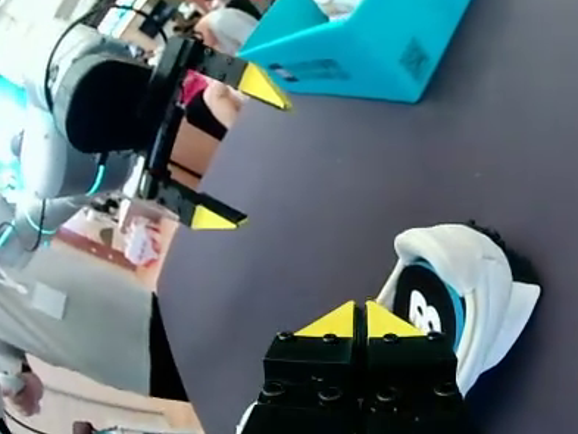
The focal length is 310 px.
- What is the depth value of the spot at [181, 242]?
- approximately 80.3 cm
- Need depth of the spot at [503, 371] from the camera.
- approximately 17.4 cm
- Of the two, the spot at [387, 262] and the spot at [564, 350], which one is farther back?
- the spot at [387, 262]
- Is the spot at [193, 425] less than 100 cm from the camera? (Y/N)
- N
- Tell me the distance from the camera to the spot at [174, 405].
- approximately 235.2 cm
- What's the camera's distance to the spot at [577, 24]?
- approximately 17.3 cm
